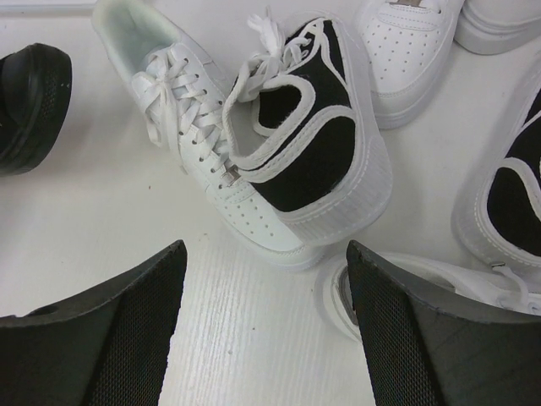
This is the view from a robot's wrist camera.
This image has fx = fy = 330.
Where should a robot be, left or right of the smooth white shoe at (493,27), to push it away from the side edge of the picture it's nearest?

right

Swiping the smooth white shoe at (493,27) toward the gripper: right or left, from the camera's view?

left

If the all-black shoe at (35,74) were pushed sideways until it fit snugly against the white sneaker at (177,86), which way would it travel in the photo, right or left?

right

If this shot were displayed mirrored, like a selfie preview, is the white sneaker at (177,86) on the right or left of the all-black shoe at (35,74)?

left

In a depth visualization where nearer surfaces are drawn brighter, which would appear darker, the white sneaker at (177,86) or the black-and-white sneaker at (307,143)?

the white sneaker

